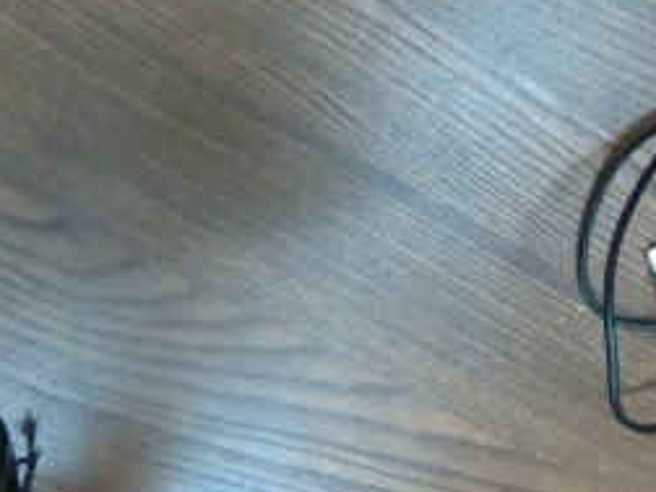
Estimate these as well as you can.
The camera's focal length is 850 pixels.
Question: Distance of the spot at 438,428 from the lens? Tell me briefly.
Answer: The estimated depth of the spot at 438,428 from the camera is 43.9 centimetres.

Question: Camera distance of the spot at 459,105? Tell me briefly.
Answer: Measured from the camera, the spot at 459,105 is 40.1 centimetres away.

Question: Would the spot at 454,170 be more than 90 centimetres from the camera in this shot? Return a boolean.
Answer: False

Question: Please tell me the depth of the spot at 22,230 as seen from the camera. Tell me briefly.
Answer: The camera sees the spot at 22,230 at a depth of 41.1 centimetres.

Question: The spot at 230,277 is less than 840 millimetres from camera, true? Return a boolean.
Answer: True

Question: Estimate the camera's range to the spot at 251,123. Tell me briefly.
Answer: In camera coordinates, the spot at 251,123 has a depth of 40.1 centimetres.

